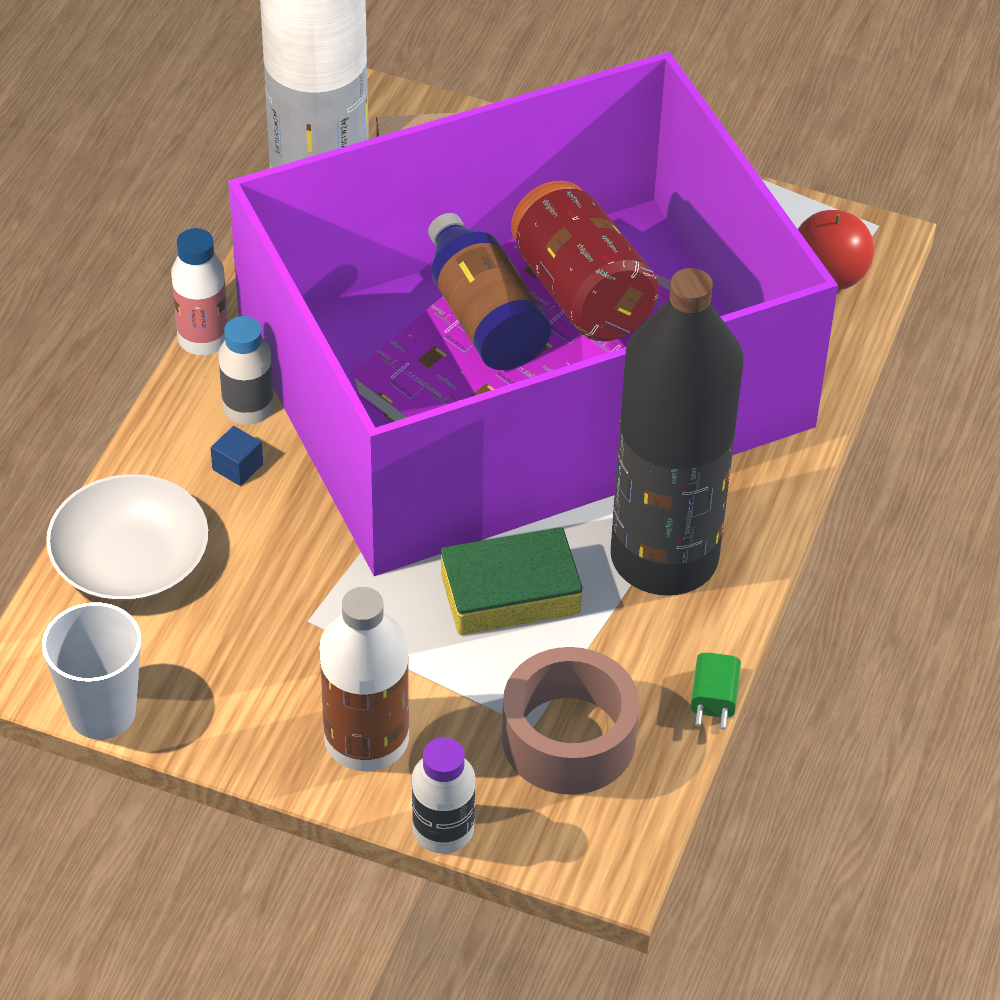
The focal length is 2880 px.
Judging from the image, how far is the bottle @ (364, 684) from the plug @ (715, 686)? (Unit: feet)
0.9 feet.
Taking 10 feet as the threshold, is the bottle @ (364, 684) beyond it from the camera?
No.
Report the depth value at pixel (125, 139). (Unit: feet)
13.1 feet.
The plug @ (715, 686) is how far from the camera? (Unit: feet)
7.2 feet.
Which one's further back, pixel (547, 697) or pixel (12, 742)?
Pixel (12, 742).
which of pixel (914, 769) and pixel (283, 324) does the camera see from farther away
Pixel (914, 769).
What's the range from the camera to pixel (138, 261)? (Unit: feet)
12.6 feet.
What is the depth value of pixel (473, 615)? (Unit: feet)
7.4 feet.
